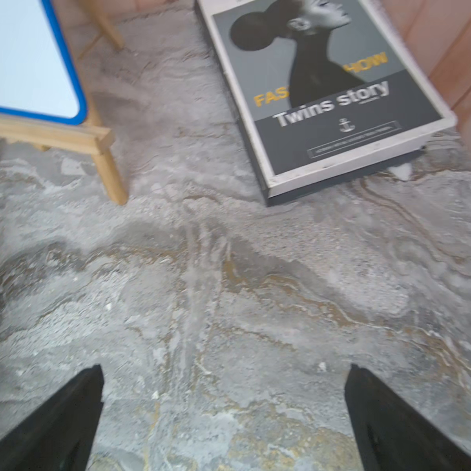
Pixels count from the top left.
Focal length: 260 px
Looking at the image, does the storage box at (340, 108) sit to the right of the end effector?
A. No
B. Yes
Answer: B. Yes
In the gripper's own coordinates, how far up or down is the storage box at (340, 108) from its approach axis?
A. 7cm up
B. 7cm down
Answer: A. 7cm up
how far ahead along the gripper direction is the storage box at (340, 108)
A. 35cm
B. 21cm
C. 58cm
Answer: B. 21cm
